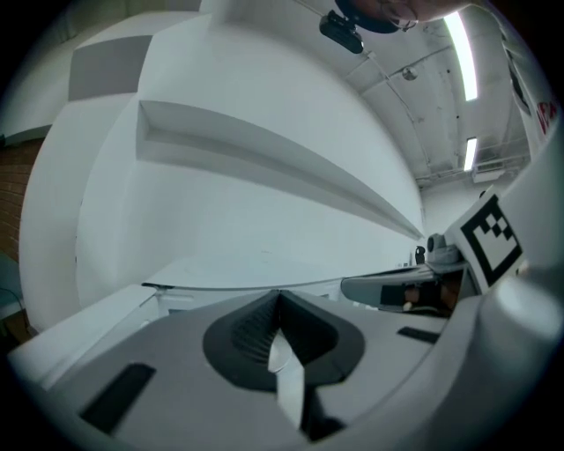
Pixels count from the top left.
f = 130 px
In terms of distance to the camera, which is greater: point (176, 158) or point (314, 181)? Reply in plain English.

My answer is point (314, 181).

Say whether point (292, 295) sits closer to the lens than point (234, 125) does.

Yes

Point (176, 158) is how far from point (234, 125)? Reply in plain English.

Around 25.1 centimetres.

